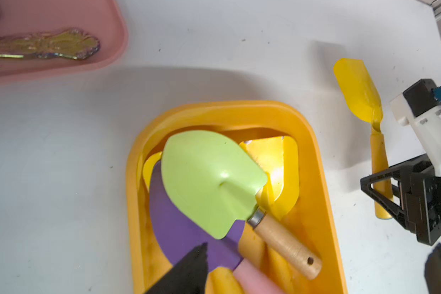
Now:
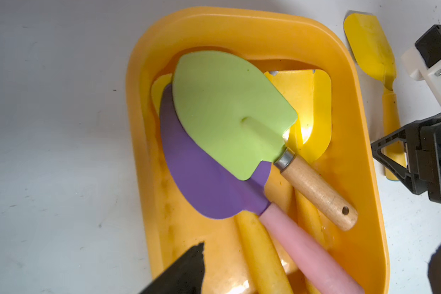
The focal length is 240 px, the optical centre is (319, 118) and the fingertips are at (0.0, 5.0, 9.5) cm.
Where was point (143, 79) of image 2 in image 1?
[139, 162]
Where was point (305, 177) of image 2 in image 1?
[274, 232]
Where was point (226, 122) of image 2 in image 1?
[205, 188]
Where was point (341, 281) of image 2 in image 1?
out of view
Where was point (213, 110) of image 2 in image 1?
[195, 179]
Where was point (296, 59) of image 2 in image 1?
[268, 127]
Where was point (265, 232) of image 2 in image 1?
[238, 286]
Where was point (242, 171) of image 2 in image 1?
[218, 230]
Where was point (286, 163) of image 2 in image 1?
[257, 220]
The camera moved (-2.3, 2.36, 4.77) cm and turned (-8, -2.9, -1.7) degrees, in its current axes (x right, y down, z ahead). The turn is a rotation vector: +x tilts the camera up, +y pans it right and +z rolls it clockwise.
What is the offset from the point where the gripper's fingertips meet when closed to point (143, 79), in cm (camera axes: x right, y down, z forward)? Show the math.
Same point in image 1: (139, 162)
Lens distortion: small, but non-square pixels can throw off triangulation
Depth ≈ 13.8 cm
Right of the camera ≈ -10.2 cm
Down from the camera ≈ -2.1 cm
Offset = (right, down, depth) - fingertips = (-10.2, -2.1, 13.8) - (0.0, 5.0, 9.5) = (-10.2, -7.1, 4.3) cm
Between the fingers? no
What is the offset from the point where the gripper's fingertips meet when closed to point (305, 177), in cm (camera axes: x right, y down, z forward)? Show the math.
Same point in image 1: (274, 232)
Lens distortion: small
Corrected for the turn = (274, 232) rotated by (8, 2.9, 1.7) degrees = (286, 191)
Parallax in x = 286 - 305 = -19 px
Pixels from centre = 286 - 319 = -33 px
Depth = (focal length · move right - pixels from centre · move ahead) / parallax = (240 · (-2.3) - (-33) · 4.77) / (-19) = (-552 - (-157.41)) / (-19) = -394.59 / (-19) = 20.8 cm
Right of the camera ≈ -1.2 cm
Down from the camera ≈ 4.7 cm
Offset = (right, down, depth) - fingertips = (-1.2, 4.7, 20.8) - (0.0, 5.0, 9.5) = (-1.2, -0.3, 11.3) cm
Between the fingers? no
